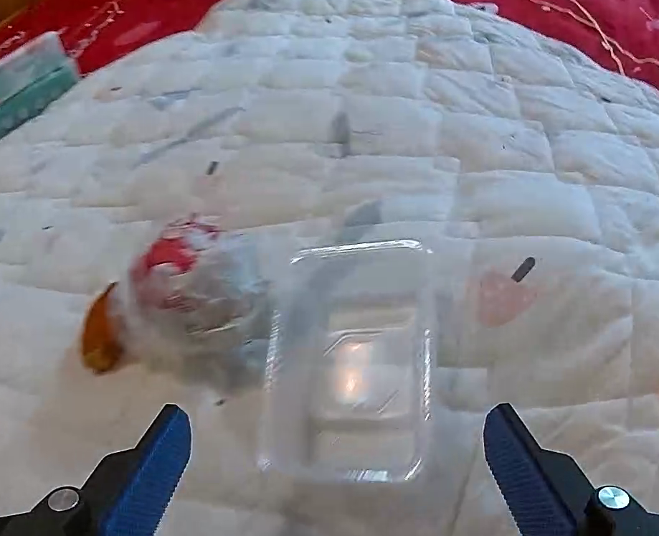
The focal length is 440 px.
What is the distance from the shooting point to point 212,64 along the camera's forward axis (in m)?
0.436

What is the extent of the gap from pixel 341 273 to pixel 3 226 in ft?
0.998

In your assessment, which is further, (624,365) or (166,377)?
(166,377)

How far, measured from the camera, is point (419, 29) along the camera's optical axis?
1.435 ft

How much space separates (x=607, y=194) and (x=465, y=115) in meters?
0.125

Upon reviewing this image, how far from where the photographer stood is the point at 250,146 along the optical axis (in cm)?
30.8

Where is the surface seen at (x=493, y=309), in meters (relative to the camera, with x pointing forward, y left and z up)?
(0.171, -0.067, -0.016)

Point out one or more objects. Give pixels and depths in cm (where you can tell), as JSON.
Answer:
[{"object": "clear plastic tray", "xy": [350, 366]}, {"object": "white quilt", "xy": [479, 151], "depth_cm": 26.9}]

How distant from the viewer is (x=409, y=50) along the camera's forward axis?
39.5cm

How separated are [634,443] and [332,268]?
0.152 m

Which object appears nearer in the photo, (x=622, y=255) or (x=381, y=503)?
(x=381, y=503)

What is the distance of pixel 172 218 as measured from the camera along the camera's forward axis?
277 millimetres

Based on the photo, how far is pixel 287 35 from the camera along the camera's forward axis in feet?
1.559

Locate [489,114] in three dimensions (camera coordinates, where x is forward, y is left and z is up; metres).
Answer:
(0.301, -0.119, 0.116)

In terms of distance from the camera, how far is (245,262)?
0.562 ft

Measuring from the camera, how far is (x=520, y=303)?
0.169 meters

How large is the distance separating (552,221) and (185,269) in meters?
0.169

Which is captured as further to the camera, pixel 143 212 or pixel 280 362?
pixel 143 212
